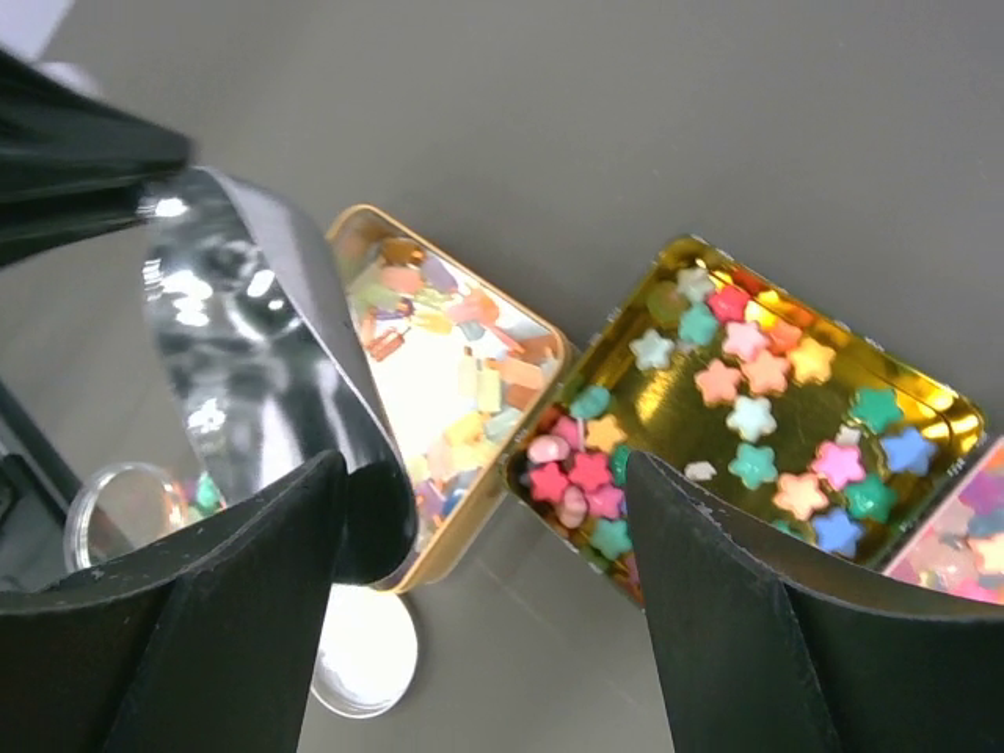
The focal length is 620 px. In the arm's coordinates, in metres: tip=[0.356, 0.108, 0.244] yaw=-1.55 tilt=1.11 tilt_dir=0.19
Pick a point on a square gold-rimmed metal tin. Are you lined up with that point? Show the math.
Square gold-rimmed metal tin: at (427, 356)
Spot straight below the gripper: (611, 493)
Offset right in the image ≈ -0.121 m
Offset up in the image ≈ 0.091 m
Image right, in the arm's axes = (cos(yaw), sin(yaw)) = (cos(-1.55), sin(-1.55)) = (0.021, -1.000)
Image up, in the arm's axes = (-sin(yaw), cos(yaw)) = (1.000, 0.021)
Move = offset right * image right + offset up * image up = -0.121 * (0.021, -1.000) + 0.091 * (1.000, 0.021) = (0.088, 0.123) m
Target = tip + move = (0.356, 0.108) + (0.088, 0.123) = (0.444, 0.231) m
Distance to move = sqrt(0.088^2 + 0.123^2) = 0.151 m
Lined up (within 0.02 m)? 0.151 >= 0.02, so no
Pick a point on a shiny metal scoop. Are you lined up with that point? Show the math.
Shiny metal scoop: at (248, 320)
Spot straight below the gripper: (611, 493)
Offset right in the image ≈ -0.053 m
Offset up in the image ≈ 0.034 m
Image right, in the arm's axes = (cos(yaw), sin(yaw)) = (cos(-1.55), sin(-1.55)) = (0.021, -1.000)
Image up, in the arm's axes = (-sin(yaw), cos(yaw)) = (1.000, 0.021)
Move = offset right * image right + offset up * image up = -0.053 * (0.021, -1.000) + 0.034 * (1.000, 0.021) = (0.033, 0.054) m
Target = tip + move = (0.356, 0.108) + (0.033, 0.054) = (0.389, 0.162) m
Distance to move = sqrt(0.033^2 + 0.054^2) = 0.063 m
Lined up (within 0.02 m)? 0.063 >= 0.02, so no
